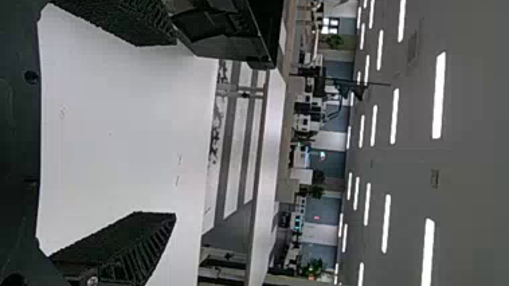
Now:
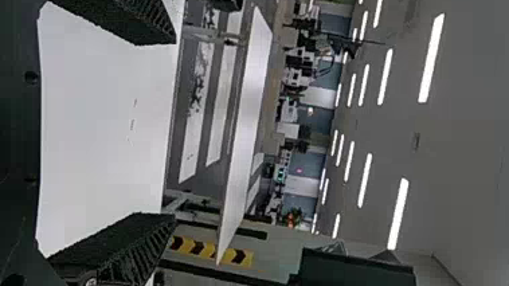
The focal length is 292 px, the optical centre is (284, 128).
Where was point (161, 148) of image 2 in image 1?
[199, 202]
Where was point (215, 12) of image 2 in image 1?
[228, 68]
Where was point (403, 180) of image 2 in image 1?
[428, 221]
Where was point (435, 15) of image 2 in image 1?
[437, 53]
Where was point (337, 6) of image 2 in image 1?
[339, 52]
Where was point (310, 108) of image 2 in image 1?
[322, 152]
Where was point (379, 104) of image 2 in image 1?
[392, 143]
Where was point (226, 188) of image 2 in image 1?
[252, 238]
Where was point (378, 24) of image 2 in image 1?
[381, 67]
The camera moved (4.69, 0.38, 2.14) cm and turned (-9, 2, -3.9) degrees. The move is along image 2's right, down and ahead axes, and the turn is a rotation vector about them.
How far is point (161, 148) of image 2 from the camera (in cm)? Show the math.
Same point in image 1: (199, 202)
Lens distortion: small
With the camera's turn undone = (199, 202) rotated by (9, -2, 3.9) degrees = (187, 149)
Parallax in x = 187 - 161 = 26 px
Pixels from centre = 187 - 284 = -97 px
Depth = (focal length * move right - pixels from centre * move ahead) / parallax = (292 * 4.69 - (-97) * 2.14) / 26 = (1369.48 - (-207.58)) / 26 = 1577.06 / 26 = 60.7 cm
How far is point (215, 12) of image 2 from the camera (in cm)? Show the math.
Same point in image 1: (228, 68)
Lens distortion: small
With the camera's turn undone = (228, 68) rotated by (9, -2, 3.9) degrees = (220, 13)
Parallax in x = 220 - 215 = 5 px, too small to triangulate
Depth by eye ≈ 284.1 cm
